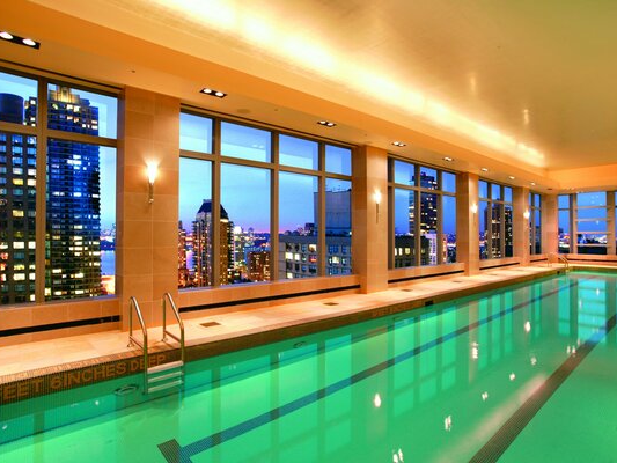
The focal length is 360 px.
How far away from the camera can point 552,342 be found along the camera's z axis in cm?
525

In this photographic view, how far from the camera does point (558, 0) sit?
3701 mm

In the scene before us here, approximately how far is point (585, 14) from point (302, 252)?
5719 millimetres

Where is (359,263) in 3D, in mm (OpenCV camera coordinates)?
(1157, 720, 8141)

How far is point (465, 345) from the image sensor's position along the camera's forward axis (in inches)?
201

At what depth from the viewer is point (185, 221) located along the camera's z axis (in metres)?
5.82

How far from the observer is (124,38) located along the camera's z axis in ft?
13.3

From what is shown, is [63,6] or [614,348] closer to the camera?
[63,6]

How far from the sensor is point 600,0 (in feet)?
12.1

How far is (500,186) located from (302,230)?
33.2 ft

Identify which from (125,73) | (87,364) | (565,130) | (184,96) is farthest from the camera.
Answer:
(565,130)

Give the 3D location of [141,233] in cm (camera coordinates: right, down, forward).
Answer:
(-230, 2, 503)

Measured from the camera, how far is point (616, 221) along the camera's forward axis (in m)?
15.5

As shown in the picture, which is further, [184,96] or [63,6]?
[184,96]

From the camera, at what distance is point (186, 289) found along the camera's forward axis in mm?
5789

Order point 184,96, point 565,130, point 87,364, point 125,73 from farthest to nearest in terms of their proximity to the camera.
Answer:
1. point 565,130
2. point 184,96
3. point 125,73
4. point 87,364

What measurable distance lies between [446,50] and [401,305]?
14.5 feet

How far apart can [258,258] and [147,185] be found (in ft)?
8.42

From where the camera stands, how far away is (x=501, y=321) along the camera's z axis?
6527 millimetres

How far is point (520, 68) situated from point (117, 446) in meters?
6.71

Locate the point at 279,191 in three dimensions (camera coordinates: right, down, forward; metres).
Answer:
(-0.56, -0.78, 7.10)

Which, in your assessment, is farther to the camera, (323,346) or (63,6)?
(323,346)

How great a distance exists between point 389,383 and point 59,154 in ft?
16.7
